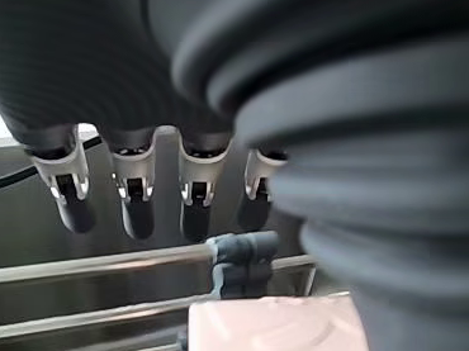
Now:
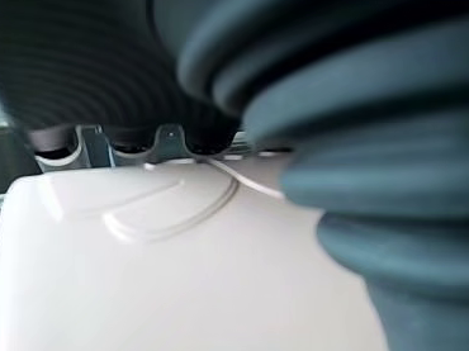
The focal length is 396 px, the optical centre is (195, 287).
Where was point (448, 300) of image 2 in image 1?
on the gripper
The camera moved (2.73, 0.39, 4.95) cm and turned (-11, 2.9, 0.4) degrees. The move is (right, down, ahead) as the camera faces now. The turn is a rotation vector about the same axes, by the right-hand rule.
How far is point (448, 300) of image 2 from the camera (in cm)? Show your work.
Match in image 1: it moves with the camera, so can't triangulate
Estimated depth ≈ 5.8 cm
